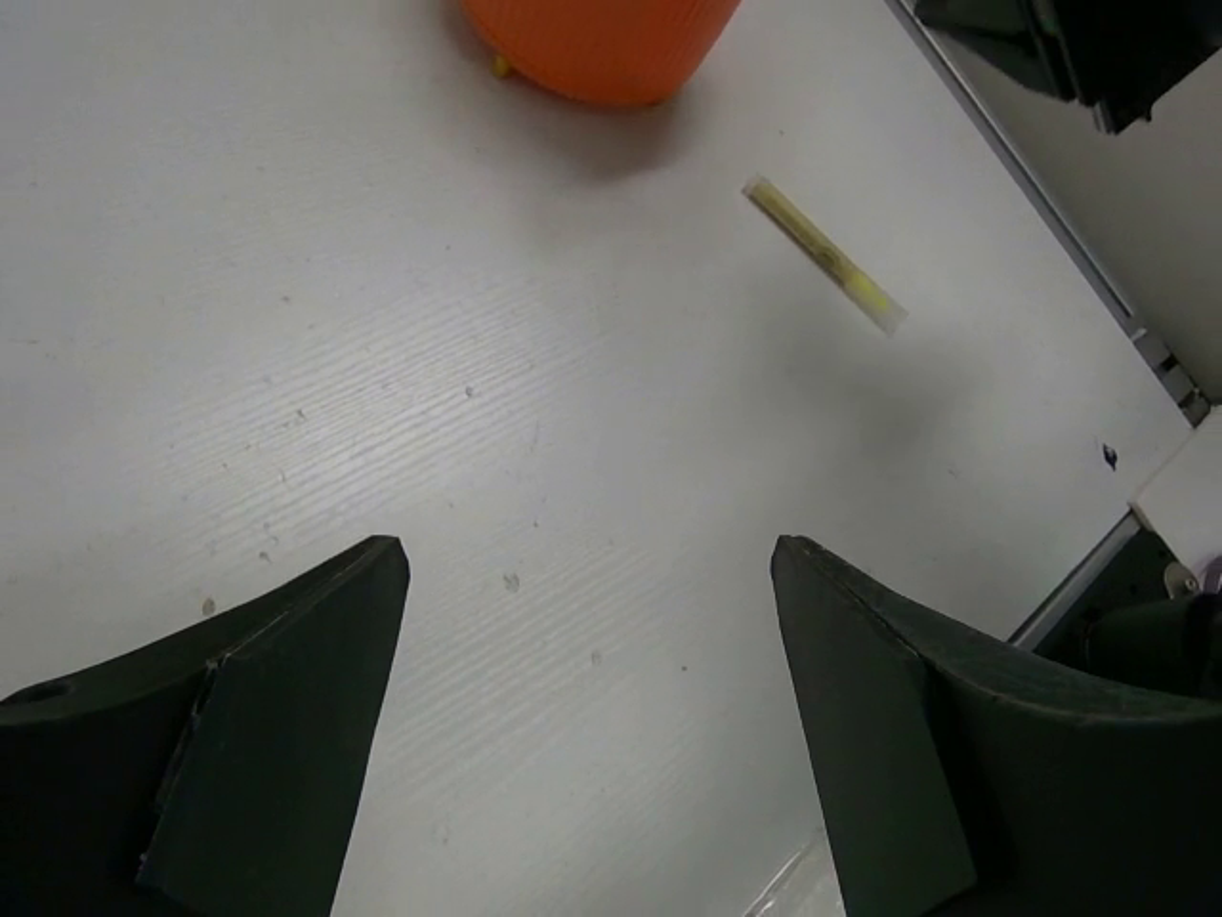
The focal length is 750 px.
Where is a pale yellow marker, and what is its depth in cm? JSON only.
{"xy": [760, 191], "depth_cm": 42.9}
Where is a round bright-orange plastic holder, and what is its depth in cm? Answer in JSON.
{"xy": [604, 52], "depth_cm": 35.2}
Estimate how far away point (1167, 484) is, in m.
0.470
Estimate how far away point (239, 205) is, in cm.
31.2
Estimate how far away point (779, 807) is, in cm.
31.1
